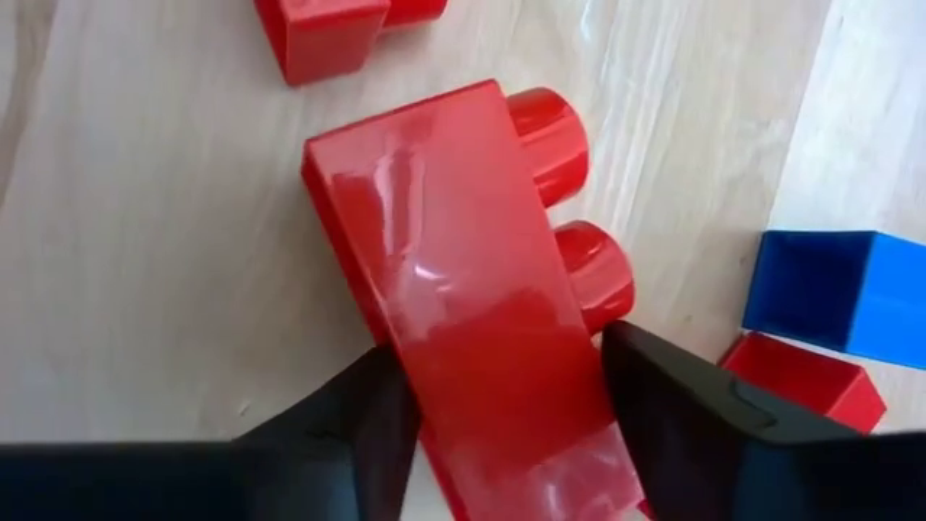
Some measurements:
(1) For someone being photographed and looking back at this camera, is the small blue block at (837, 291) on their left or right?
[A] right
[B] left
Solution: [B] left
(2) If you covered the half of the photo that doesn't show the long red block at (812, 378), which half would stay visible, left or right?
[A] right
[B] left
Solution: [A] right
